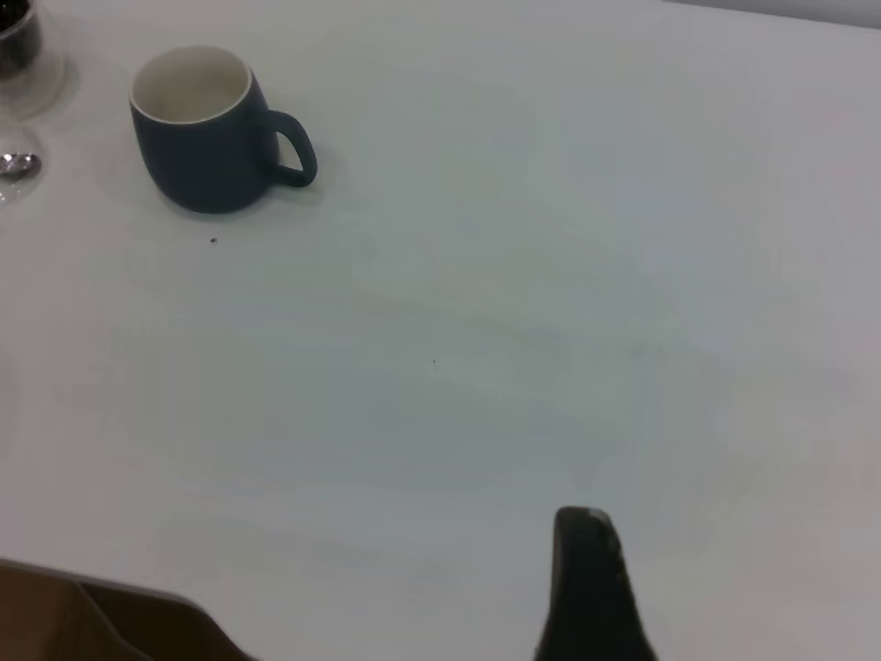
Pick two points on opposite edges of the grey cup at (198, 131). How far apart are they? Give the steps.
Physical size: about 9.1 cm
Edges: (140, 153), (267, 107)
Size in the image = sqrt((267 - 140)^2 + (153 - 107)^2) = 135 px
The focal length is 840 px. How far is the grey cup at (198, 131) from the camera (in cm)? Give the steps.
Depth = focal length * physical size / size in the image = 840 * 9.1 / 135 = 56.6 cm
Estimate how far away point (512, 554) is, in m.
0.474
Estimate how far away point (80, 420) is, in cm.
52.1
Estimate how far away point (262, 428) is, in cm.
51.7
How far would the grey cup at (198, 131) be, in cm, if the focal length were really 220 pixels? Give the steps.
Depth = focal length * physical size / size in the image = 220 * 9.1 / 135 = 14.8 cm
